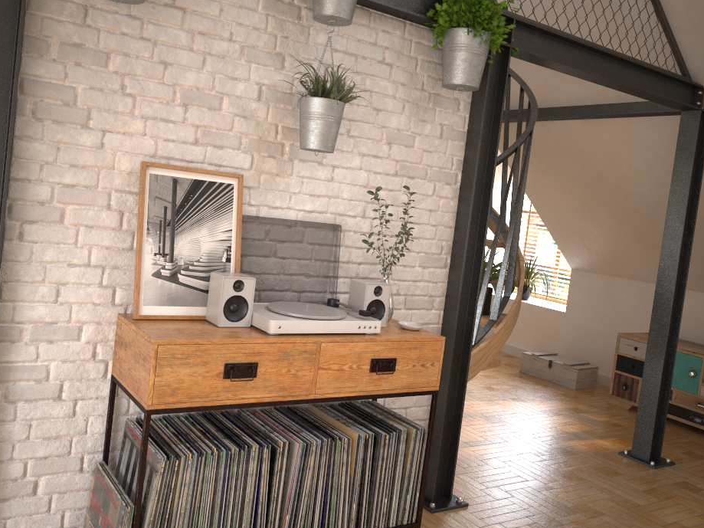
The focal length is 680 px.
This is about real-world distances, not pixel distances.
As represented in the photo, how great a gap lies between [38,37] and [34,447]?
4.77ft

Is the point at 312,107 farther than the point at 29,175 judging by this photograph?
Yes

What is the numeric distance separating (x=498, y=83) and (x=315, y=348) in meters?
1.76

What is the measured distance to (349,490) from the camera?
2.76 metres

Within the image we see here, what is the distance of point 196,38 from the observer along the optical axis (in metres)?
2.58

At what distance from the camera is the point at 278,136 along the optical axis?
112 inches

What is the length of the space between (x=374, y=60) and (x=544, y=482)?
8.58 ft

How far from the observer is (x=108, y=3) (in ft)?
7.81

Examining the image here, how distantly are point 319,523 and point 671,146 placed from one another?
151 inches

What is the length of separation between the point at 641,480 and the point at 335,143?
2925 millimetres

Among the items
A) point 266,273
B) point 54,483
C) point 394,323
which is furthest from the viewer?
point 394,323

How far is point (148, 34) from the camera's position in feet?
8.12

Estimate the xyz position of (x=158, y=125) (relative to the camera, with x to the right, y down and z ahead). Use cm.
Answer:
(-73, -53, 254)

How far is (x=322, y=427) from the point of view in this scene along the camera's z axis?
2769 mm

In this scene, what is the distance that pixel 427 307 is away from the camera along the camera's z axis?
343 centimetres

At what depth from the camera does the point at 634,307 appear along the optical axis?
21.6 ft

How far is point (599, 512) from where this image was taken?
3710 mm

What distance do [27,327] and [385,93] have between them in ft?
5.90

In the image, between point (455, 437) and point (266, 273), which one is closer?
point (266, 273)

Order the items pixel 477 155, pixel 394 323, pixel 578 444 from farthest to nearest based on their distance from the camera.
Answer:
pixel 578 444
pixel 477 155
pixel 394 323

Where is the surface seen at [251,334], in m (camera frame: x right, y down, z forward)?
(-0.36, 0.25, 2.46)

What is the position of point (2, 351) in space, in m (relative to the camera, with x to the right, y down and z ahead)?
(-1.22, 0.30, 2.36)

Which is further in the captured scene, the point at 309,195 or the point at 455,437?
the point at 455,437
